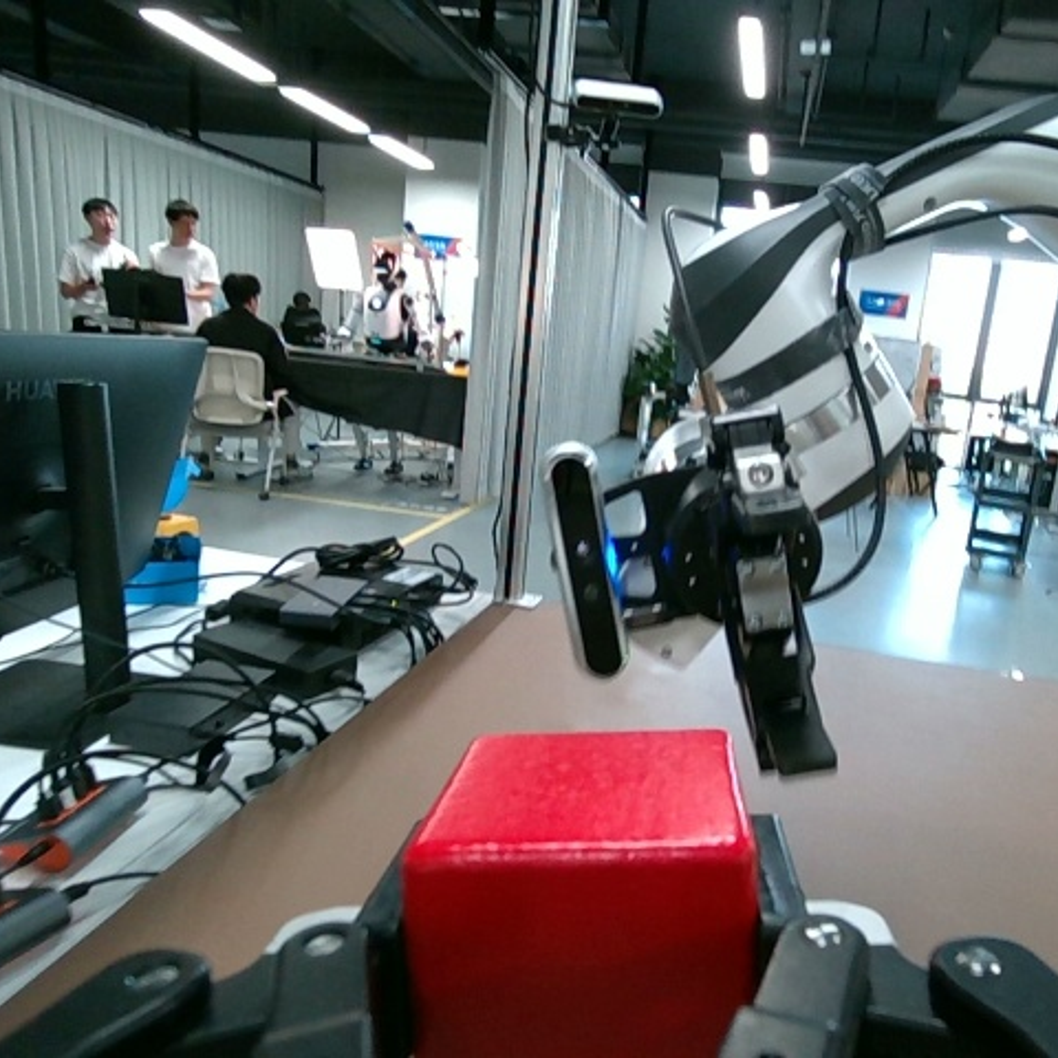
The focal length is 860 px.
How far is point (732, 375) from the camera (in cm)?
43.5
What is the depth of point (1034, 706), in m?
1.188
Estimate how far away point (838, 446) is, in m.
0.440
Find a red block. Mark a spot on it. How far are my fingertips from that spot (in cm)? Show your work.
Where the fingertips would meet: at (599, 861), depth ≈ 16.4 cm
Red block: at (580, 869), depth ≈ 12.1 cm
Forward = object depth - fingertip depth = 12.1 - 16.4 = -4.3 cm
Right of the fingertips ≈ 0.0 cm
Down from the fingertips ≈ -1.5 cm
Total distance = √(forward² + right² + down²) = √((-4.3)² + 0.0² + (-1.5)²) = 4.6 cm
